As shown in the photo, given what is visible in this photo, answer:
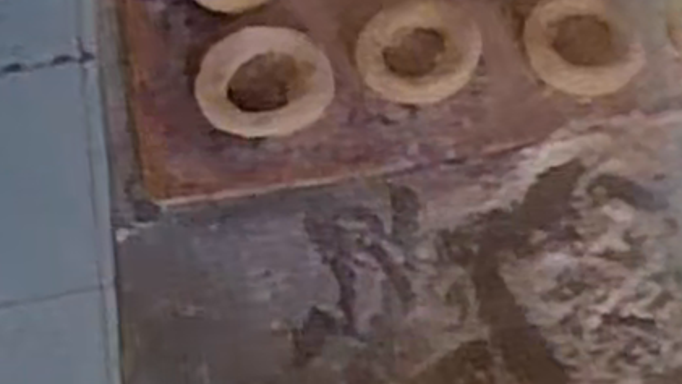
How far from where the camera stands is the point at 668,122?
578 mm

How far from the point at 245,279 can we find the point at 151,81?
0.385ft

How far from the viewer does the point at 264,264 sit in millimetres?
553

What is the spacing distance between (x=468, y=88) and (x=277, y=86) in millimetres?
92

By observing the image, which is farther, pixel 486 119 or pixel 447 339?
pixel 486 119

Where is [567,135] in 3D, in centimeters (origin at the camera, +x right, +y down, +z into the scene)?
(10.8, -2.7, 57.6)

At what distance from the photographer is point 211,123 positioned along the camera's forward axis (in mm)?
585

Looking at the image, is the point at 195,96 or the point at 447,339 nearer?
the point at 447,339

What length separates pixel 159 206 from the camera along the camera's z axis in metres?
0.572

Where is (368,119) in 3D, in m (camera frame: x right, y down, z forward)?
(0.013, -0.035, 0.586)

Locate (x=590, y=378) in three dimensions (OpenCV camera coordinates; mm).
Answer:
(105, 79, 510)

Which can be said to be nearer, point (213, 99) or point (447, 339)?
point (447, 339)

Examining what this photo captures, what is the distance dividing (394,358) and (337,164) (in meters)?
0.104

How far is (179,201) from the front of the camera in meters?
0.573

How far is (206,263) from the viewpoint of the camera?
1.820 ft

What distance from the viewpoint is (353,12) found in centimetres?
61.1

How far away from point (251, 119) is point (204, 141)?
0.081ft

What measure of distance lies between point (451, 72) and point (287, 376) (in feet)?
0.569

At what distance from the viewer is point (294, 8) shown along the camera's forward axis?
612 millimetres

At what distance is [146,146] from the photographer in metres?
0.589

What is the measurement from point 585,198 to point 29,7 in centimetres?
150.6
